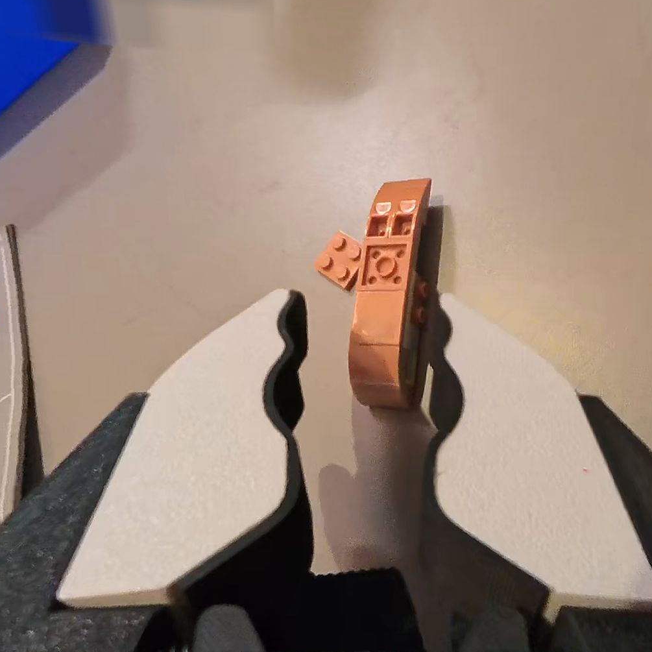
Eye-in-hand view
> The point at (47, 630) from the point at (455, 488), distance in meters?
0.052 m.
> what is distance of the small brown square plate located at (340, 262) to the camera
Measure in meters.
0.181 m.
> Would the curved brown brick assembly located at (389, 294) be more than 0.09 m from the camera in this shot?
Yes.
